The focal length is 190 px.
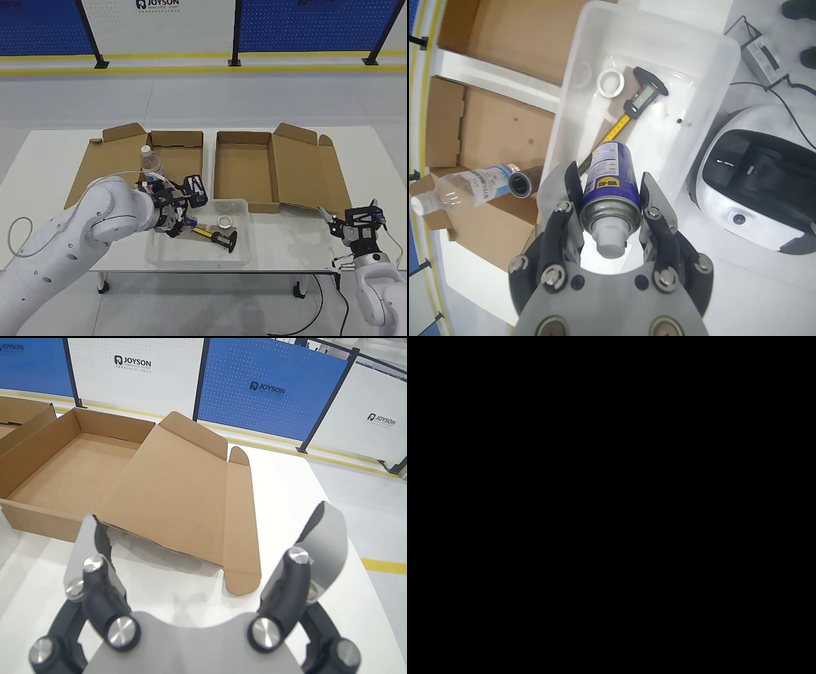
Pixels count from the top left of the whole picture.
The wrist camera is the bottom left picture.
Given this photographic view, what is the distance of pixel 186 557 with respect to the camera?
1.008ft

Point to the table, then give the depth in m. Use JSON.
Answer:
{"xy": [285, 494], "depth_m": 0.465}

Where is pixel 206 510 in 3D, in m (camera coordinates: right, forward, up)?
(0.007, 0.351, -0.008)

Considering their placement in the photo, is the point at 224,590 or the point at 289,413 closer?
the point at 224,590

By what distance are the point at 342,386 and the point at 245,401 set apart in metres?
1.01

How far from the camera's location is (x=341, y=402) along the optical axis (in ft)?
6.75

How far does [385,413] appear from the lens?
206.8 centimetres

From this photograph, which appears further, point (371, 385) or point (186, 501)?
point (371, 385)

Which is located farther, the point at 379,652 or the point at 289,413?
the point at 289,413

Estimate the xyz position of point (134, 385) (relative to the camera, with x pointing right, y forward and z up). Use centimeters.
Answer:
(-80.7, 213.7, 140.6)

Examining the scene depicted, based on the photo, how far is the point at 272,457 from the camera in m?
0.57

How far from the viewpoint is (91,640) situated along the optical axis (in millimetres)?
207

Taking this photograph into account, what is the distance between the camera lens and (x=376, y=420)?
2.14 meters

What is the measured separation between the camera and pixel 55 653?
0.06 meters

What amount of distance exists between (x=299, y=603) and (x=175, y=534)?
22.8cm

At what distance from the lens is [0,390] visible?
2.19 meters

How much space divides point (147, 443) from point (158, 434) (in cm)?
5.3

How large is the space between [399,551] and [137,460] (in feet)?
7.01
